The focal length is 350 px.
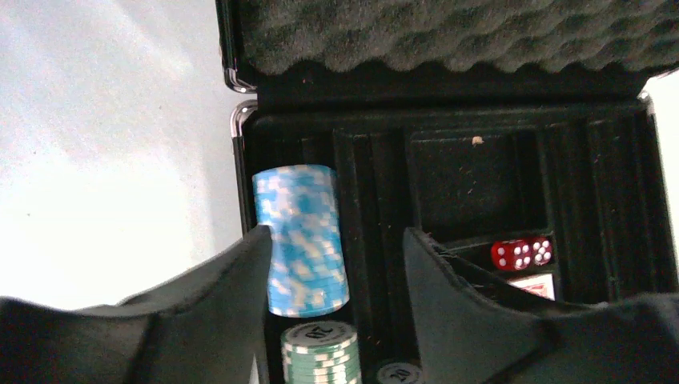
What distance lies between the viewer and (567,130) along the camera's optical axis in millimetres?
245

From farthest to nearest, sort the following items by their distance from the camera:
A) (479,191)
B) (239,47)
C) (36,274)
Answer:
(479,191) → (36,274) → (239,47)

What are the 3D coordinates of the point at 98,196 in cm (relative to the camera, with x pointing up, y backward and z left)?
(-0.2, -18.2, 13.0)

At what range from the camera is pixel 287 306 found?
161mm

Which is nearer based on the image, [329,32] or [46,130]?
[329,32]

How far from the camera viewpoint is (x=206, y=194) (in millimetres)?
197

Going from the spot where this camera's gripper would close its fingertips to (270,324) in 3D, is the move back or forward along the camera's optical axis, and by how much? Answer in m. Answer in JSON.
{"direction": "forward", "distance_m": 0.022}

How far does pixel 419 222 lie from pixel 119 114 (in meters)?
0.178

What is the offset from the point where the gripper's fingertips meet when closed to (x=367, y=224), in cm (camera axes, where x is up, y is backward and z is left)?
(-0.1, -5.0, -1.7)

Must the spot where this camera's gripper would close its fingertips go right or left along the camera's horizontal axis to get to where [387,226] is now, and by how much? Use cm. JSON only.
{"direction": "right", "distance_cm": 2.9}

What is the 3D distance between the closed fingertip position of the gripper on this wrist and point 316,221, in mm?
19

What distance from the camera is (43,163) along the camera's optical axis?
17.7cm

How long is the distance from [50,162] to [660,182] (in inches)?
15.35

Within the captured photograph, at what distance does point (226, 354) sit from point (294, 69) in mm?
132

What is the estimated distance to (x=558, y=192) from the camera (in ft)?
0.789

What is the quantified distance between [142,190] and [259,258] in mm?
110

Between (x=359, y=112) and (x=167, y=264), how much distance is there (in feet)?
0.441

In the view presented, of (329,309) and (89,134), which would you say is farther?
(89,134)

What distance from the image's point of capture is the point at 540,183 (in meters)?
0.232

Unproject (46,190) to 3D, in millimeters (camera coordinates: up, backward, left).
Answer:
(1, -176, 153)

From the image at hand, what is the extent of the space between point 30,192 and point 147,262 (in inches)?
2.63

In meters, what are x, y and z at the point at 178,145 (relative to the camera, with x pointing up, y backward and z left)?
(0.027, -0.195, 0.093)

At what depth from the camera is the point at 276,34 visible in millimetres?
153

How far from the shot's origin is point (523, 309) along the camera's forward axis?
6.3 cm

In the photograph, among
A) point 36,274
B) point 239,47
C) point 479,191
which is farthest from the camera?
point 479,191

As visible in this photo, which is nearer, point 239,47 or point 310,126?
point 239,47

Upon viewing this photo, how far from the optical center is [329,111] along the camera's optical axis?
0.182 meters
